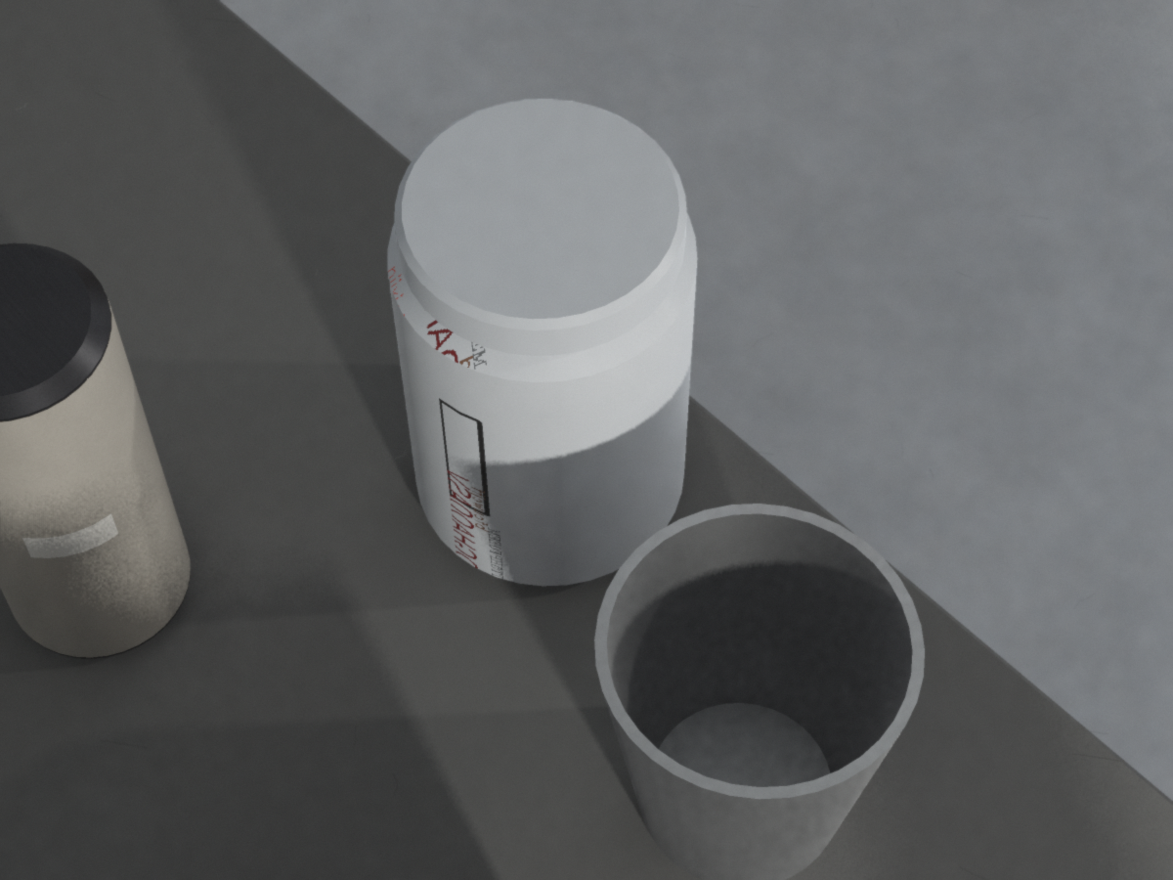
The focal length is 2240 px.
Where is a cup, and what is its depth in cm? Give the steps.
Pixel: (755, 683)
Endpoints: (713, 508), (822, 849)
Span in the image = sqrt((822 - 713)**2 + (849 - 508)**2) = 358 px
True span ~ 9.7 cm
Distance from the camera = focal length * true span / span in the image = 2240 * 9.7 / 358 = 60.7 cm
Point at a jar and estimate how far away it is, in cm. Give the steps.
Pixel: (544, 336)
Endpoints: (398, 342), (691, 342)
Span in the image = 691 - 398 = 293 px
True span ~ 7.7 cm
Distance from the camera = focal length * true span / span in the image = 2240 * 7.7 / 293 = 58.9 cm
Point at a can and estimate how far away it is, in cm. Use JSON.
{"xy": [78, 468], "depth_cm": 56.2}
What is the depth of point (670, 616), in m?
0.588
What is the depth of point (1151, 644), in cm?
135.3
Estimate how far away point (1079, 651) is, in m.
1.350
